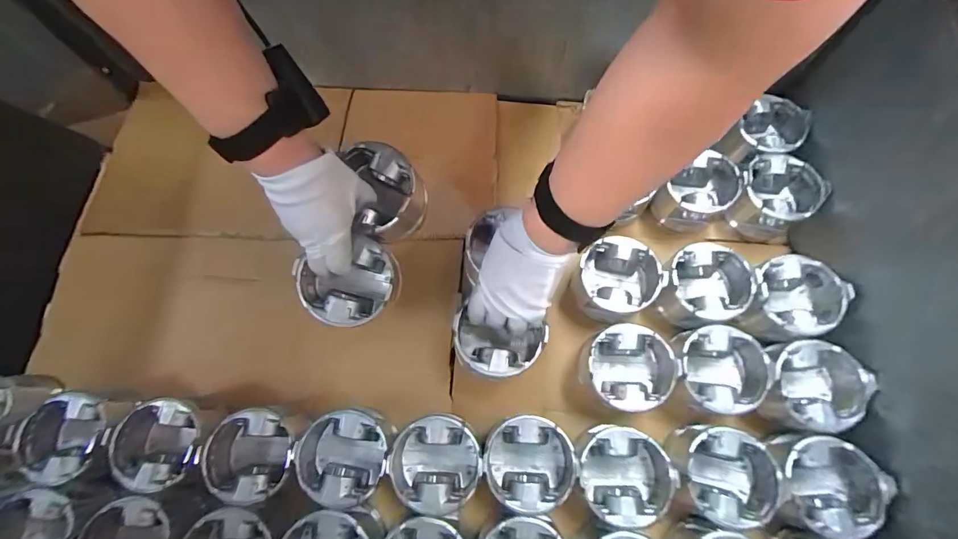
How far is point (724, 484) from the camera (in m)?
0.433
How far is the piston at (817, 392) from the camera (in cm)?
48.7
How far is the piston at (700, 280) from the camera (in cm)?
53.1
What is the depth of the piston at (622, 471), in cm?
47.3
